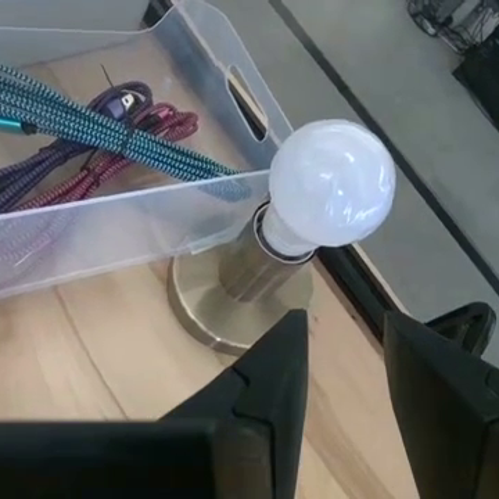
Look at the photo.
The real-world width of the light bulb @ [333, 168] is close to 5.6 cm.
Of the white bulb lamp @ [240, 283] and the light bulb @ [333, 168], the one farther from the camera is the white bulb lamp.
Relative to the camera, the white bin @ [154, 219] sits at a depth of 22.5 cm.
